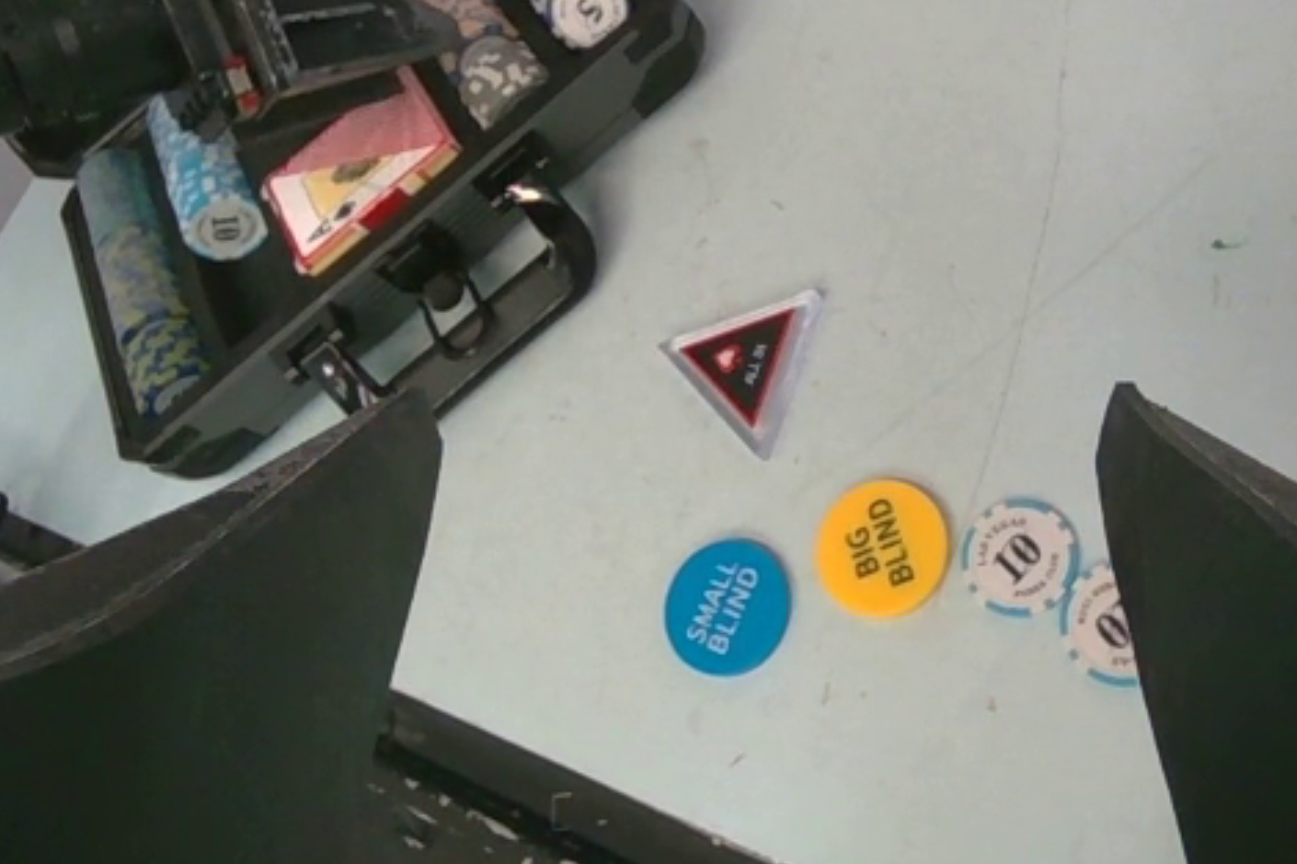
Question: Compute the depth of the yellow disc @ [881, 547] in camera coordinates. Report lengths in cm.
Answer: Roughly 43.0 cm from the viewpoint.

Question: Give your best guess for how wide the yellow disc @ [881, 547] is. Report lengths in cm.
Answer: 4.8 cm wide.

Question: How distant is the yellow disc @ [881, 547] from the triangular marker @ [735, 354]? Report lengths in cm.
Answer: Estimated: 10.7 cm.

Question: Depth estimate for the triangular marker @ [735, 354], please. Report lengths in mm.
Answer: Approximately 494 mm.

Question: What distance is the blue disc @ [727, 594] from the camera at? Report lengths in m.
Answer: About 0.447 m from the camera.

